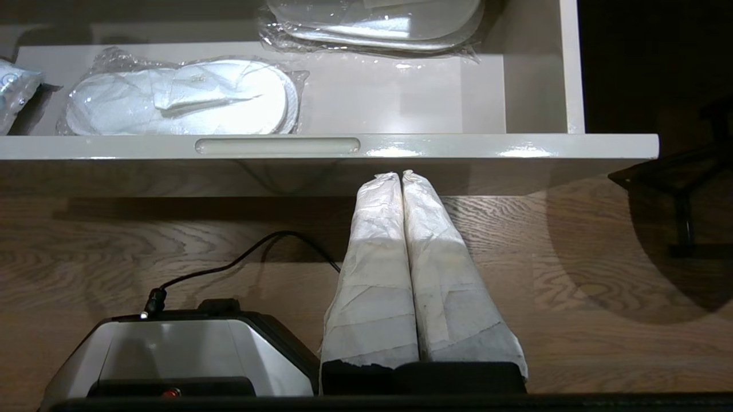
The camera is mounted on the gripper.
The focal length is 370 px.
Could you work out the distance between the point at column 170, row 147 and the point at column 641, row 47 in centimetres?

107.4 cm

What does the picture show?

A gripper with two wrapped fingers is at the front of an open drawer holding plastic-wrapped items, above a wood-grain floor.

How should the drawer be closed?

Push its front gently and evenly.

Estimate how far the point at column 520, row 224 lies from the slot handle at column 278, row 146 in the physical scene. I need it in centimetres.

70.5 cm

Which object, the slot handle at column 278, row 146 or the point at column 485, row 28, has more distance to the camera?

the point at column 485, row 28

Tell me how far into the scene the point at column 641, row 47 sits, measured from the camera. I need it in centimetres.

88.6 cm

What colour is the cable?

The cable is black.

